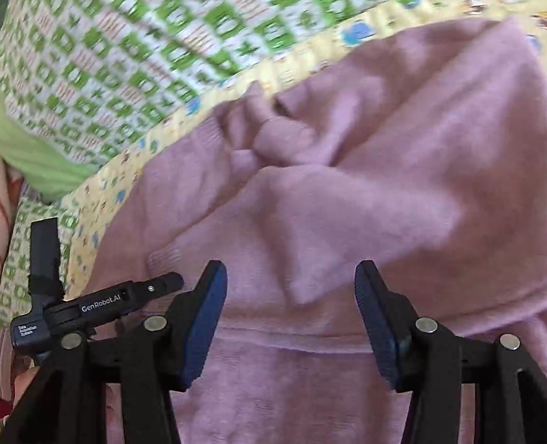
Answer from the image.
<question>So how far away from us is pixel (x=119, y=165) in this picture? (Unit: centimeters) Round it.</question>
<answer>49 centimeters</answer>
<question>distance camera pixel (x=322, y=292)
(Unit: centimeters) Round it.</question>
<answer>19 centimeters</answer>
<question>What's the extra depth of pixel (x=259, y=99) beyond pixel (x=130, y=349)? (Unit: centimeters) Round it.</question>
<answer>19 centimeters</answer>
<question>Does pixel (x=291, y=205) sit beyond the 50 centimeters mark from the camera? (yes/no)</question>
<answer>no</answer>
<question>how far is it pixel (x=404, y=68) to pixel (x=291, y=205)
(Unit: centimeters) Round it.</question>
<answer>13 centimeters</answer>
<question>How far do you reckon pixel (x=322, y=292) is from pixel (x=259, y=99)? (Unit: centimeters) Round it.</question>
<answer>18 centimeters</answer>
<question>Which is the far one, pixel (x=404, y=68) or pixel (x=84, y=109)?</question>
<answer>pixel (x=84, y=109)</answer>
